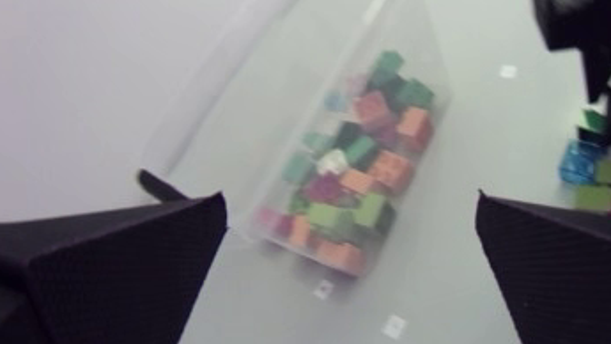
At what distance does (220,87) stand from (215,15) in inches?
12.57

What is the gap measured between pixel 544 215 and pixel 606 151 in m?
0.284

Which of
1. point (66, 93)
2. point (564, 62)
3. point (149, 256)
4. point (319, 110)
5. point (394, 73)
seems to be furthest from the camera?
point (66, 93)

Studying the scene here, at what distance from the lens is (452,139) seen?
38.2 cm

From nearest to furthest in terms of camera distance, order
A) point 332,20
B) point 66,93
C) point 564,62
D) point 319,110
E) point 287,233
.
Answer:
point 319,110
point 287,233
point 564,62
point 332,20
point 66,93

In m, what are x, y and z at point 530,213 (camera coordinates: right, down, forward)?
(0.047, 0.010, 0.076)

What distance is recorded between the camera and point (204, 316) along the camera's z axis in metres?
0.448

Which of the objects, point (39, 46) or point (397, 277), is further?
point (39, 46)

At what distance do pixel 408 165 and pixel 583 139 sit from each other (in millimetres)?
163

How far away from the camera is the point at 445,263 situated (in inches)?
12.79

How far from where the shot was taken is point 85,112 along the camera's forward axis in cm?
53.8

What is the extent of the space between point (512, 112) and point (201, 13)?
0.511 metres

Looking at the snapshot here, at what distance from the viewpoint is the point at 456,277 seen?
31.3 centimetres

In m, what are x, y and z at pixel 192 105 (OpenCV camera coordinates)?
(-0.109, -0.060, 0.371)

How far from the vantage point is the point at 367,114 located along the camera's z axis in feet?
0.962

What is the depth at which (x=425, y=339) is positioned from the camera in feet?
0.987

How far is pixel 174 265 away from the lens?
0.267ft

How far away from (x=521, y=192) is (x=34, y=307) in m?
0.349

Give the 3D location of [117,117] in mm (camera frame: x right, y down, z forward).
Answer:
(-294, -73, 576)

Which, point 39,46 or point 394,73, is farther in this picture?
point 39,46

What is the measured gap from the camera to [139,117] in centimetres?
59.9

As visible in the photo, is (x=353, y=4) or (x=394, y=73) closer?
(x=394, y=73)

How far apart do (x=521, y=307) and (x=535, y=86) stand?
34.5 centimetres
